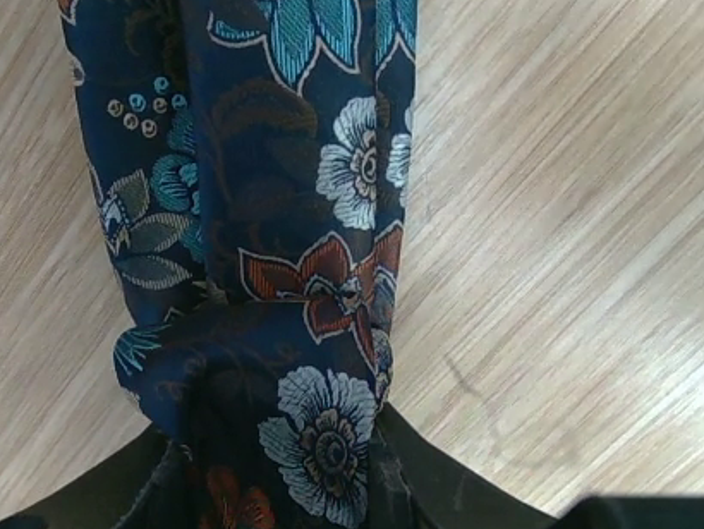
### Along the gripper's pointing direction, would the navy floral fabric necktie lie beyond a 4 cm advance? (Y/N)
N

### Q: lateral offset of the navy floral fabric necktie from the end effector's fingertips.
Estimate: 0.5 cm left.

